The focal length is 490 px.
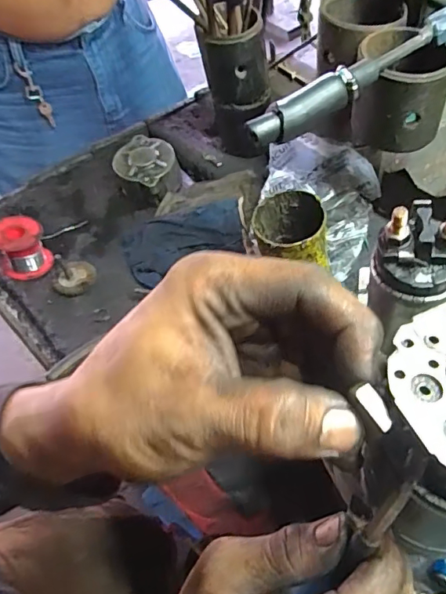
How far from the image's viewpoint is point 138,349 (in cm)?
18.5

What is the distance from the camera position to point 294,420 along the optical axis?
151mm

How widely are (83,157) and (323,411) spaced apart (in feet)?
2.196

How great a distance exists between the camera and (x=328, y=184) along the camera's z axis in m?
0.600

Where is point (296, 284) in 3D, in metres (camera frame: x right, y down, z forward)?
(0.029, -0.005, 0.169)

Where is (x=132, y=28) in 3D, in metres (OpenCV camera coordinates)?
(-0.139, -0.479, 0.921)

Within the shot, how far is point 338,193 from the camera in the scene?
0.594 meters

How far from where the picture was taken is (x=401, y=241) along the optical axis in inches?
9.41

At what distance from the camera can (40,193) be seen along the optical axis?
729 mm

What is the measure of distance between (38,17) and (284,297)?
78.8cm

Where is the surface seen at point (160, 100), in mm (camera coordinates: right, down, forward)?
(-100, -386, 1002)

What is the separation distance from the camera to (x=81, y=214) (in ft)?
2.321

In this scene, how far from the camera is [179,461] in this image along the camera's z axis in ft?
0.570

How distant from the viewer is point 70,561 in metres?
0.551

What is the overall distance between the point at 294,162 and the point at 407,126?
7.76 inches
